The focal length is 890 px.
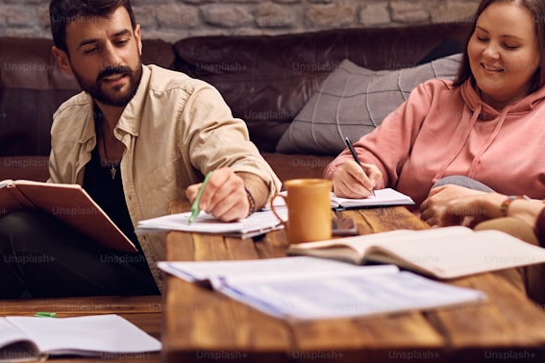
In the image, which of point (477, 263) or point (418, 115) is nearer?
point (477, 263)

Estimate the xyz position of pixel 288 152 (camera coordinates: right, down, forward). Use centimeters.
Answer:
(7, -12, 364)

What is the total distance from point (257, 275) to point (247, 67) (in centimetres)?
275

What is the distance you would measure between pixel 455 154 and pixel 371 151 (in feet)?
0.74

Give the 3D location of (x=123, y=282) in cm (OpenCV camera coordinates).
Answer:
(-35, 24, 210)

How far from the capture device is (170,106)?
7.35ft

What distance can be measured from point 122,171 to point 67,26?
38 centimetres

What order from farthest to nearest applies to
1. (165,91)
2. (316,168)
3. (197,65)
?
(197,65), (316,168), (165,91)

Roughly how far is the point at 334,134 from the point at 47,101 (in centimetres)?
124

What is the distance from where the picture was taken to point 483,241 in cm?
138

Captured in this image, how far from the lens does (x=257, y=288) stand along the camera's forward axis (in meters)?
1.16

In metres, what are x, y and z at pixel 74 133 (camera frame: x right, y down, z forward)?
(-0.52, -0.13, 2.35)

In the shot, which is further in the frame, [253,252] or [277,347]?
[253,252]

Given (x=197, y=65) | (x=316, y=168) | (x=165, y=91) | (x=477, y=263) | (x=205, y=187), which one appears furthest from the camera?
(x=197, y=65)

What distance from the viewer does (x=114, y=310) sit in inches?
75.9

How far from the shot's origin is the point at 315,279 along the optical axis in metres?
1.20

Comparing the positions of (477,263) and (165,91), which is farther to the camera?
(165,91)

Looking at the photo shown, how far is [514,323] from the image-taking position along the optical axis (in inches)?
40.3

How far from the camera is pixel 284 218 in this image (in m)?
1.71

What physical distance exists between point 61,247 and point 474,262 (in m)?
1.09

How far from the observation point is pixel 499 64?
82.6 inches

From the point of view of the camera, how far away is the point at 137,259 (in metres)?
2.17

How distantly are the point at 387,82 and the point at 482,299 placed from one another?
98.5 inches
